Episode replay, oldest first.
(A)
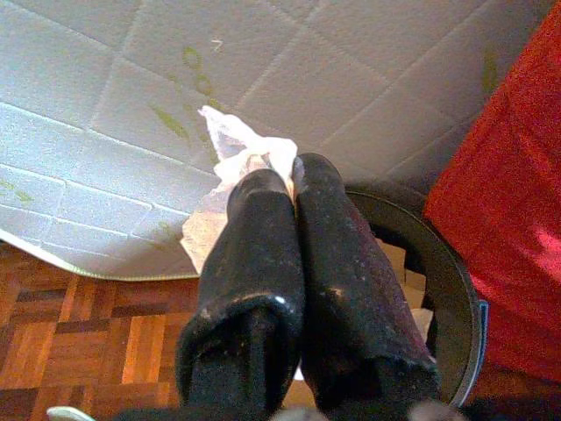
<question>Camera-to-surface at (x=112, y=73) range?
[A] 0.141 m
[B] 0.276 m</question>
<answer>[B] 0.276 m</answer>
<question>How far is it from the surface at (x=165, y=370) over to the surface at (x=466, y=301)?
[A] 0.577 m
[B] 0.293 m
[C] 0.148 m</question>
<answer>[A] 0.577 m</answer>
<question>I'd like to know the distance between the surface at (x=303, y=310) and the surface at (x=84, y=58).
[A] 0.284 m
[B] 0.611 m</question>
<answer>[A] 0.284 m</answer>
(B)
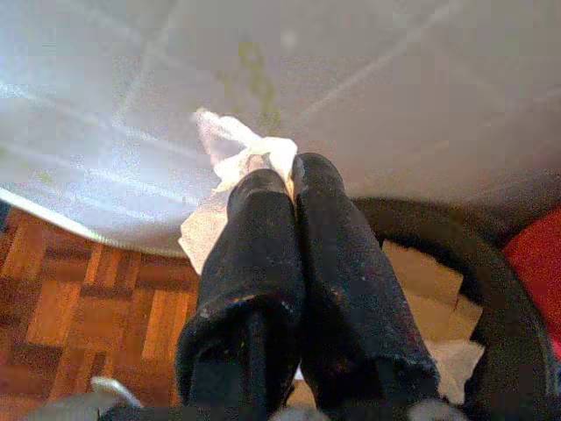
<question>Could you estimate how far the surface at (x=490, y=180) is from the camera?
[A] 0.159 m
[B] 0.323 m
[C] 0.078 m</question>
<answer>[B] 0.323 m</answer>
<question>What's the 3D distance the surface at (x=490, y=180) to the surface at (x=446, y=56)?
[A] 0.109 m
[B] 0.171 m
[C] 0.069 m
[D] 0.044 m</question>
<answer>[B] 0.171 m</answer>
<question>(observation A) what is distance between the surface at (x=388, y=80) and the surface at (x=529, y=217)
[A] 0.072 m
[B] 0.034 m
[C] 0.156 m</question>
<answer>[C] 0.156 m</answer>
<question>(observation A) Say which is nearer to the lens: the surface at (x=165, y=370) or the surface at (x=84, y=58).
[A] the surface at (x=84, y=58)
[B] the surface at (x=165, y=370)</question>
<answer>[A] the surface at (x=84, y=58)</answer>
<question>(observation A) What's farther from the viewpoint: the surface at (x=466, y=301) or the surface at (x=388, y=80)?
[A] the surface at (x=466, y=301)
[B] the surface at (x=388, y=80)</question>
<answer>[A] the surface at (x=466, y=301)</answer>
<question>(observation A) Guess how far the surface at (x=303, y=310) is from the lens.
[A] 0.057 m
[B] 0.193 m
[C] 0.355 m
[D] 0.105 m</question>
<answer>[A] 0.057 m</answer>
